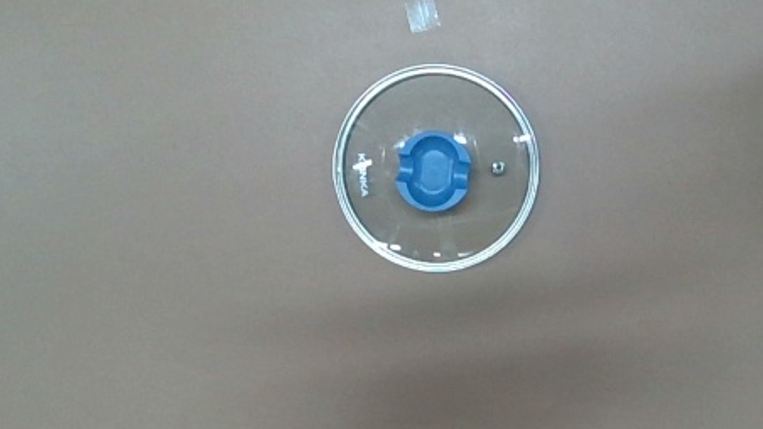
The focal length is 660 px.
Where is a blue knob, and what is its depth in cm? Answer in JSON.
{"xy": [432, 174], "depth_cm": 50.0}
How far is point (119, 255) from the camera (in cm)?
56.5
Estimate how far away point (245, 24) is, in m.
0.537
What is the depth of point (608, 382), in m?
0.568
